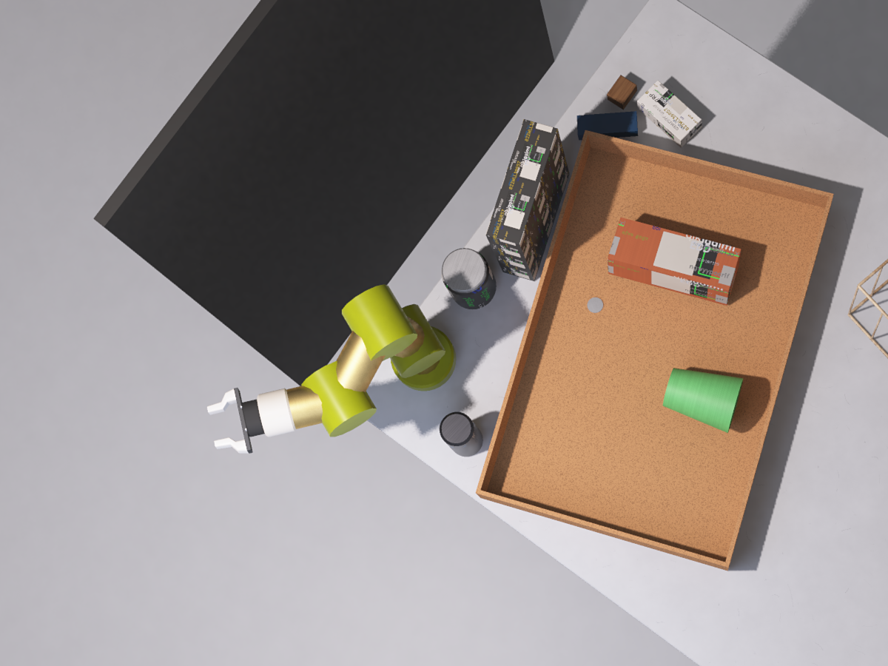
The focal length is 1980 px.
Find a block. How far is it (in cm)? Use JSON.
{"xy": [608, 124], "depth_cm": 318.0}
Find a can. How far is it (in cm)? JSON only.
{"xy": [461, 434], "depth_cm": 300.9}
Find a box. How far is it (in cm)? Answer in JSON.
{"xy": [669, 114], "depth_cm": 315.6}
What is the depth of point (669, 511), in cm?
307.6
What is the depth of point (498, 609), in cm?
399.6
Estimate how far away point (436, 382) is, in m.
3.132
